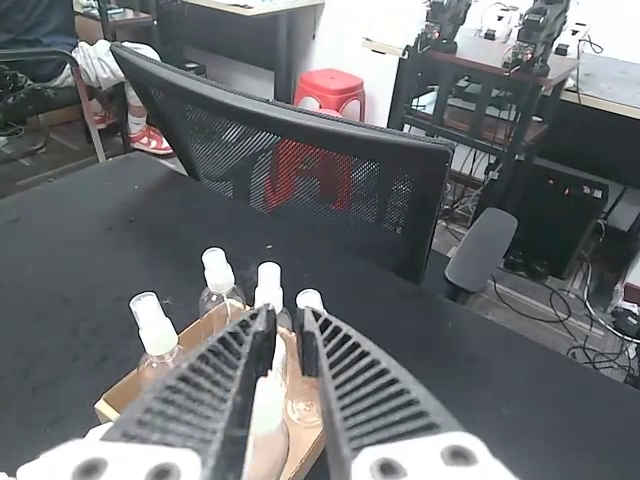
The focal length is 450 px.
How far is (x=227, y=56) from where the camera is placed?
2.170 m

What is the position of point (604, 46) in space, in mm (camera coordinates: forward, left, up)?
(1297, -833, 543)

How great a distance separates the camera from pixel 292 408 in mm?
391

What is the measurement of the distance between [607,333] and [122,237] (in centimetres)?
132.9

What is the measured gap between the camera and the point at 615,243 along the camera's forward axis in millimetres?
1522

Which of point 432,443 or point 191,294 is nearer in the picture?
point 432,443

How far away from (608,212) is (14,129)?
2.383 meters

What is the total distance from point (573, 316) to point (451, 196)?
1.884ft

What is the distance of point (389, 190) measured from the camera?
464 mm

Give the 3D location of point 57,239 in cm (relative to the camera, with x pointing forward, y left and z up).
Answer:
(56.1, 31.7, -0.5)

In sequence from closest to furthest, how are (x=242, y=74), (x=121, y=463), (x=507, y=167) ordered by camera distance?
(x=121, y=463) < (x=507, y=167) < (x=242, y=74)

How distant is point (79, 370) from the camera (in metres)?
0.422

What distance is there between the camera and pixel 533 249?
4.861 feet

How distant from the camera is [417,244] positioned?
0.510 metres

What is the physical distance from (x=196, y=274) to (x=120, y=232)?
0.131 metres

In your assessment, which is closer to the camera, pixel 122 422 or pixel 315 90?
pixel 122 422

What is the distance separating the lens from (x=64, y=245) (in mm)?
553
